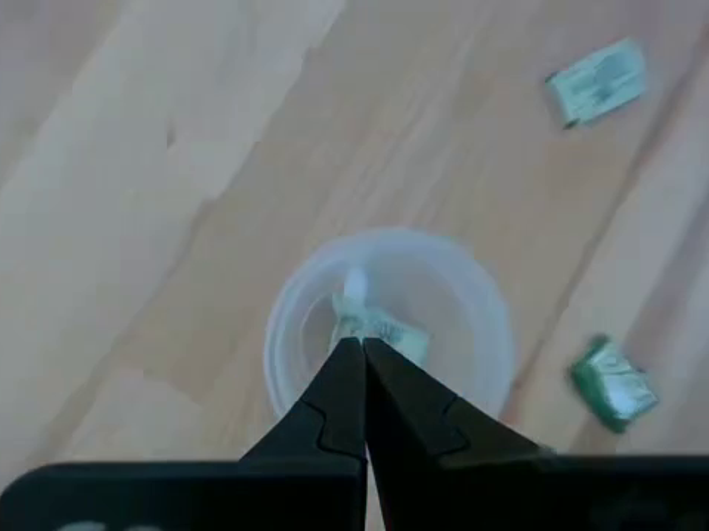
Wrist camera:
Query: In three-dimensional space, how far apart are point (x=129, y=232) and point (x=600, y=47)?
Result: Roughly 28.9cm.
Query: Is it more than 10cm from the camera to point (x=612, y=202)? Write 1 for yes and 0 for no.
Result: 1
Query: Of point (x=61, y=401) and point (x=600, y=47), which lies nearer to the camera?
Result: Point (x=61, y=401), I think.
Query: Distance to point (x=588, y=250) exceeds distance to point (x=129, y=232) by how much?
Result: My estimate is 5.9cm.
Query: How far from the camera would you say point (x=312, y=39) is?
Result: Maybe 25.6cm.
